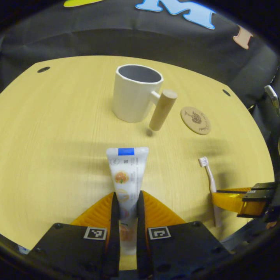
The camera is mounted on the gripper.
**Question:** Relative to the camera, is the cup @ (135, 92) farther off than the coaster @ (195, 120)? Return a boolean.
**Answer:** false

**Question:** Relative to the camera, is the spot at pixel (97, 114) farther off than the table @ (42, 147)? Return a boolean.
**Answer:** true

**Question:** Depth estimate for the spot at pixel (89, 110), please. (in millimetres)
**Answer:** 238

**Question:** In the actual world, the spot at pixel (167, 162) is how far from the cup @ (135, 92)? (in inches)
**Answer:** 5.7

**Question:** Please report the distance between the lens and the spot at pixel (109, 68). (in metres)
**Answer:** 0.355

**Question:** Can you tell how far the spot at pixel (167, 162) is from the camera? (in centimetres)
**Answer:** 21.5

